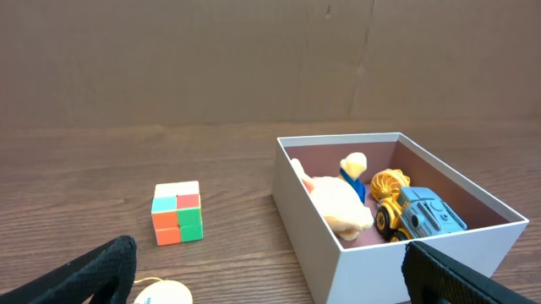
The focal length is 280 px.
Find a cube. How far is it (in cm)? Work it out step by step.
Position in the image: (177, 219)
Opposite edges: (173, 182), (179, 242)
Apparent size = √((179 - 173)² + (242 - 182)²) = 60 px
Actual size ≈ 6.8 cm
Depth = focal length × actual size / apparent size = 280 × 6.8 / 60 = 31.7 cm
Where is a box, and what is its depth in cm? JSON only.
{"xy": [352, 271], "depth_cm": 21.5}
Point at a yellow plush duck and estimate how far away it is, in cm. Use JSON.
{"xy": [347, 214], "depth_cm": 29.2}
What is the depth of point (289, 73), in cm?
59.4
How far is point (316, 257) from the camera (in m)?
0.25
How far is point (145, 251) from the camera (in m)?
0.30
